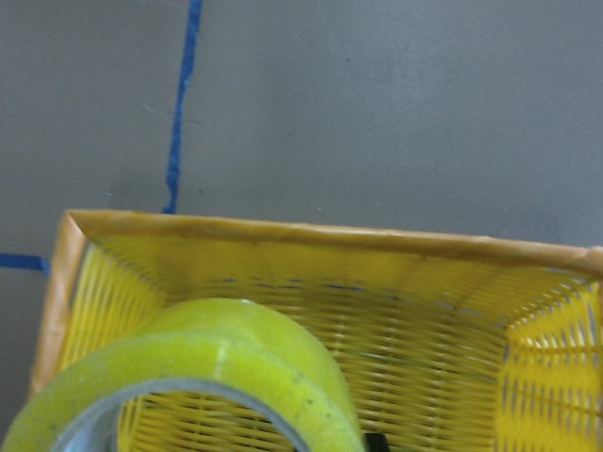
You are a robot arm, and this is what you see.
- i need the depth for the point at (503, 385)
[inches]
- Roughly 9.9 inches.
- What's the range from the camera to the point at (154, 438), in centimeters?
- About 26.9 centimeters.
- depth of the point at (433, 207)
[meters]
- I'd estimate 0.284 meters.
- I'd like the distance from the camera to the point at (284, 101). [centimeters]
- 30.8 centimeters, roughly.
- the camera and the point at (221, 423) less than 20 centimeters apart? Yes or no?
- no
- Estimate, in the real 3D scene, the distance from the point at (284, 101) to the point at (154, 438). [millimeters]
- The distance is about 237 millimeters.
